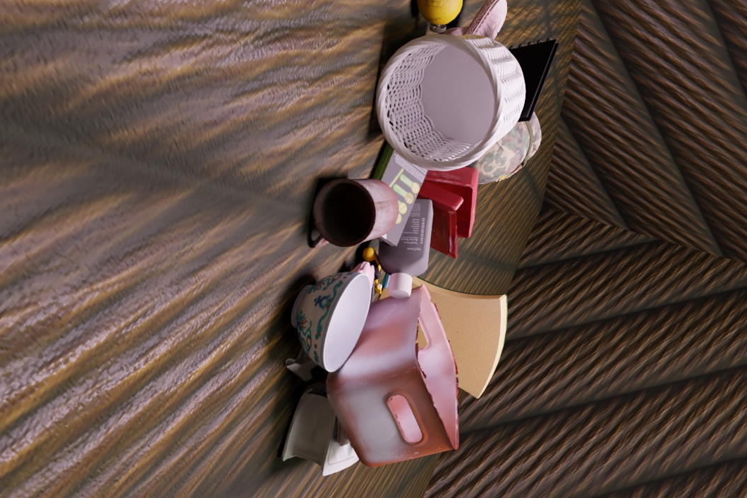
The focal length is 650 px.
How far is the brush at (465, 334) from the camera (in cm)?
126.6
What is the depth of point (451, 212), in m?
1.177
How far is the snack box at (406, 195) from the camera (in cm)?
104.3
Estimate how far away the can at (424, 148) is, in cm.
113.7
